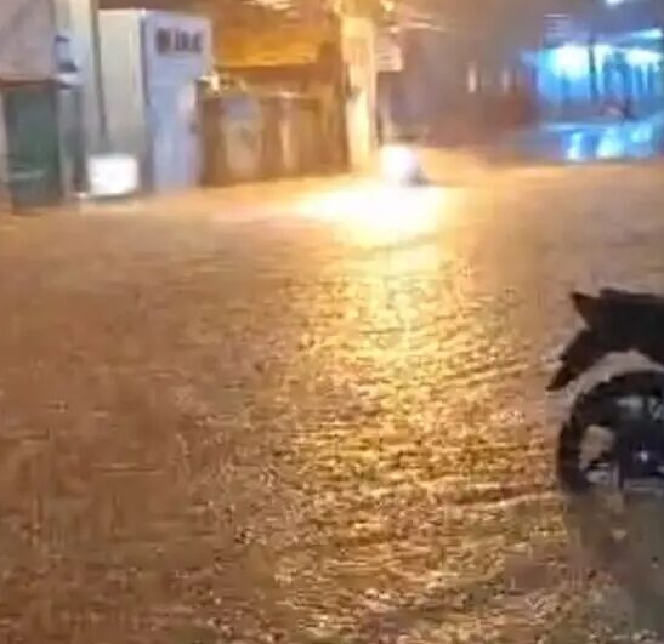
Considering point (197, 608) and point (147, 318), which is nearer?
point (197, 608)

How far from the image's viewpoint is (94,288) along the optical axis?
58.1 ft

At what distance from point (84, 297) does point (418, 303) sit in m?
3.08

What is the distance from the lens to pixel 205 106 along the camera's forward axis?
42814 mm

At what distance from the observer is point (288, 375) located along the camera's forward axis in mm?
11422

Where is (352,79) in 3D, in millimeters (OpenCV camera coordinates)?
(483, -5680, 51152)

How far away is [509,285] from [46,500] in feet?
27.3

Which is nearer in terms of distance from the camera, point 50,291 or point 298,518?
point 298,518

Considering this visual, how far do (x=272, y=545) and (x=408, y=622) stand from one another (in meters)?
1.21

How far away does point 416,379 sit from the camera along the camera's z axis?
11046 millimetres

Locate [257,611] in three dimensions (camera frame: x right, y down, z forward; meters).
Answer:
(-0.21, 0.84, 6.32)

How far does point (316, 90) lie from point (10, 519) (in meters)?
41.6

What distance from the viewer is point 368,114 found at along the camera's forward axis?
52.2 meters

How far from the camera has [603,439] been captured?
8.16 m

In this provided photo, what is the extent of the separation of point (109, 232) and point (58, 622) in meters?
20.1

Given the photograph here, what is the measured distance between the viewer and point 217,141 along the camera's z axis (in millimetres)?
42220

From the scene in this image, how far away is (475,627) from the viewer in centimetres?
599

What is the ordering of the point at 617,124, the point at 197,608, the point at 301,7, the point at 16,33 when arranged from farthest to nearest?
1. the point at 617,124
2. the point at 301,7
3. the point at 16,33
4. the point at 197,608

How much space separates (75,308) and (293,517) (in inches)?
337

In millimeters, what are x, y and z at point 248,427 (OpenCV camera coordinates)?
(-371, 468, 9688)

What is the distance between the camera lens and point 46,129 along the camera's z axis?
3729 centimetres

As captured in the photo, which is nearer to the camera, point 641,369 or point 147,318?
point 641,369

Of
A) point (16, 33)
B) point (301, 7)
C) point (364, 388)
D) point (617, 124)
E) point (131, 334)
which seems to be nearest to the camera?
point (364, 388)
